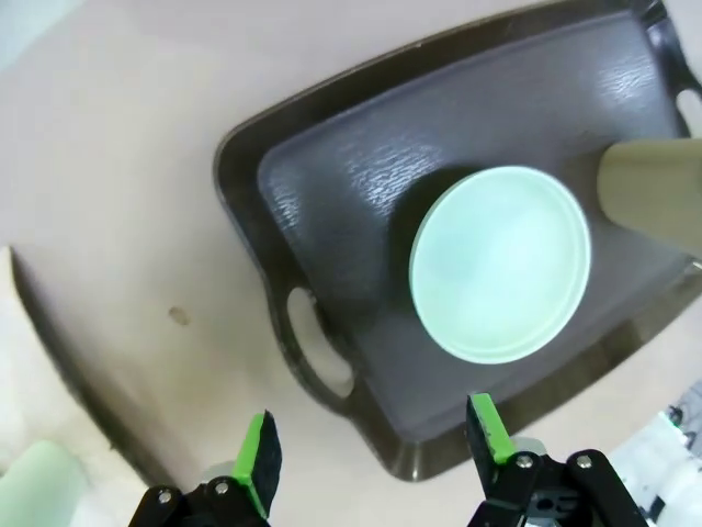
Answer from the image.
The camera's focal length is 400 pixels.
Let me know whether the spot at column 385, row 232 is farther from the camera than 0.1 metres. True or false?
True
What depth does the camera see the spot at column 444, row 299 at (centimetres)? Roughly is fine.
23 centimetres from the camera.
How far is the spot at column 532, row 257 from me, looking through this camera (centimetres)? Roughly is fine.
23 centimetres.
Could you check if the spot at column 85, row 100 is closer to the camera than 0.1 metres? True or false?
False
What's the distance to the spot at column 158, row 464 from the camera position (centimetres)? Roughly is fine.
I'd say 28 centimetres.
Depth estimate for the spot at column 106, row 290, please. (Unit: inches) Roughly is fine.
Approximately 9 inches.
